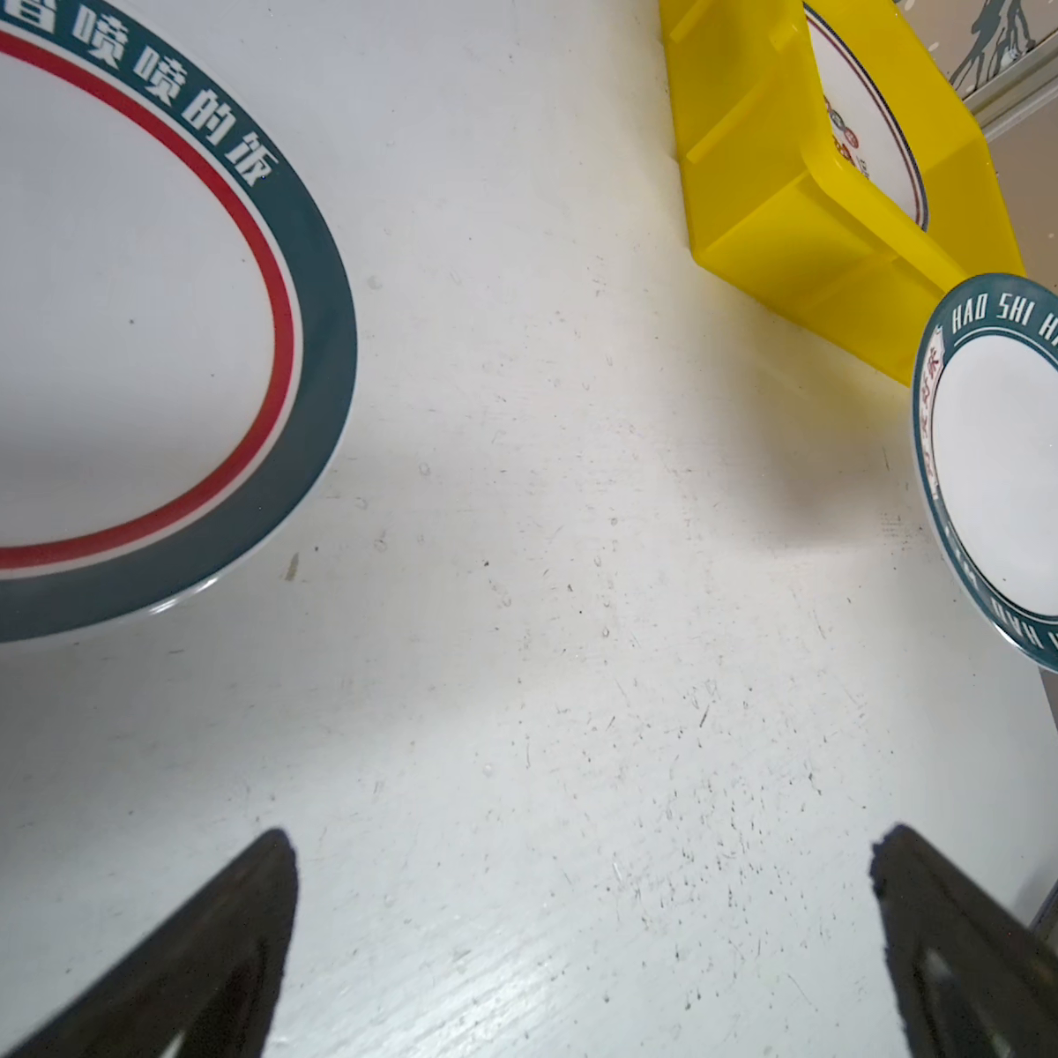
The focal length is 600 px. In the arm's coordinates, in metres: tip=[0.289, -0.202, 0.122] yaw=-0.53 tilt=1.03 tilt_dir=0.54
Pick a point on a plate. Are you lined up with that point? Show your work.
Plate: at (1037, 460)
Going straight down, the gripper lands at: (340, 821)
Offset right in the image: about 0.287 m
Offset up in the image: about 0.149 m
Image right, in the arm's axes = (cos(yaw), sin(yaw)) = (cos(-0.53), sin(-0.53)) = (0.863, -0.506)
Image up, in the arm's axes = (-sin(yaw), cos(yaw)) = (0.506, 0.863)
Move = offset right * image right + offset up * image up = 0.287 * (0.863, -0.506) + 0.149 * (0.506, 0.863) = (0.323, -0.017) m
Goal = tip + move = (0.289, -0.202) + (0.323, -0.017) = (0.612, -0.219) m
Length of the move = sqrt(0.323^2 + (-0.017)^2) = 0.323 m
Lined up (within 0.02 m)? 0.323 >= 0.02, so no
